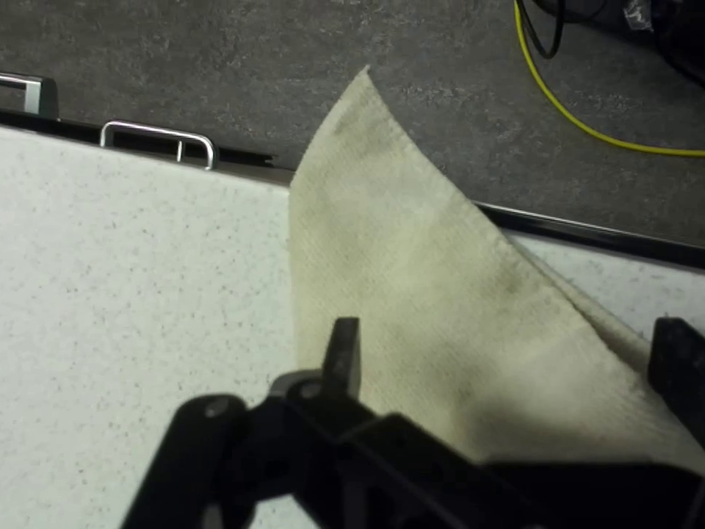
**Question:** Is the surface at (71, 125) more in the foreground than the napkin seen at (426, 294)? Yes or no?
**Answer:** no

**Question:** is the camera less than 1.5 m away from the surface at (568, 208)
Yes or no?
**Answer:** yes

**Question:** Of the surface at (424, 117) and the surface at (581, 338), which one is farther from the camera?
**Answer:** It's the surface at (424, 117).

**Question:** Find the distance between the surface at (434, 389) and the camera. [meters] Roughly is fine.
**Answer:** Somewhere near 0.20 m.

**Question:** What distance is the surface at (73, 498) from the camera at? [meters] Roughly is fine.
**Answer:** Its depth is about 0.30 m.

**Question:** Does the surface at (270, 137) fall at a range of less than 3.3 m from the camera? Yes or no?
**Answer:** yes

